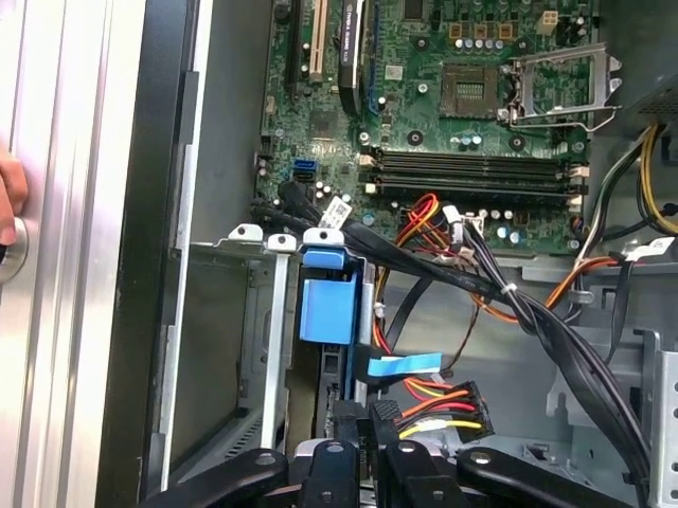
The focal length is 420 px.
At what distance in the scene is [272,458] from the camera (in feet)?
0.35

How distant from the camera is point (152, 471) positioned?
0.558 ft

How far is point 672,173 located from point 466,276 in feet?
0.62

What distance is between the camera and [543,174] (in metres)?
0.30

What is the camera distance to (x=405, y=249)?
0.851ft

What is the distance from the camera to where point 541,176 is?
0.30 metres

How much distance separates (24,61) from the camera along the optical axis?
37.5 centimetres

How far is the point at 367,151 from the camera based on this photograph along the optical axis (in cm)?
30.2

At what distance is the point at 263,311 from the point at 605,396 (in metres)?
0.23

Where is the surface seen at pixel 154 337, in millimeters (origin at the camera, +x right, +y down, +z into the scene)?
(-74, 32, 169)

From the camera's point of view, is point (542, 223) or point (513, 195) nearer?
point (513, 195)

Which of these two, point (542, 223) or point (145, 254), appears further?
point (542, 223)

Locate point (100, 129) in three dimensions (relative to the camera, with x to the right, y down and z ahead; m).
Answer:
(-0.208, -0.114, 0.366)

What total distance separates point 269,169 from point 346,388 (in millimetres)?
200

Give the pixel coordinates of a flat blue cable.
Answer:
[402, 366]

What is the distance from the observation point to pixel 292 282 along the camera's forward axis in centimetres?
18.9

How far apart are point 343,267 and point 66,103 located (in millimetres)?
340

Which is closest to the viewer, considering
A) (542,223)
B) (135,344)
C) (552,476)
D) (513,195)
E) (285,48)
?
(552,476)
